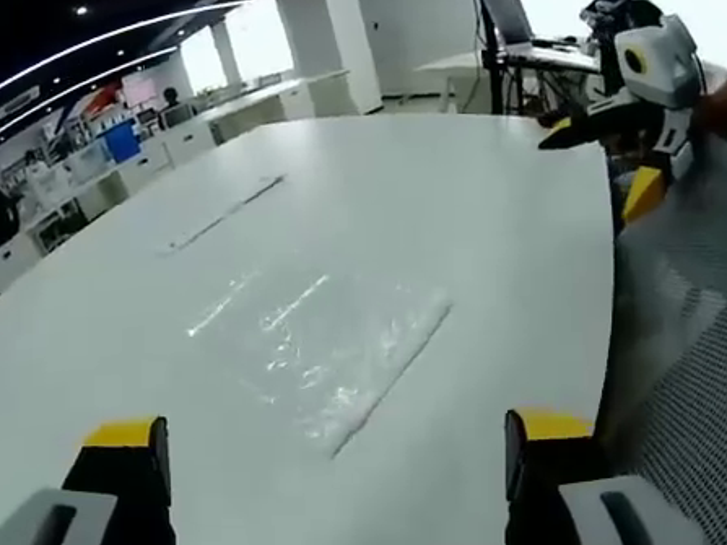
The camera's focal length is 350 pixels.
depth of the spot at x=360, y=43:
3.64 metres
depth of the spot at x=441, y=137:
0.67 metres
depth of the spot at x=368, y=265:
0.37 metres
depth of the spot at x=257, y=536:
0.16 metres
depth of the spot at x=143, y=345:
0.32 metres
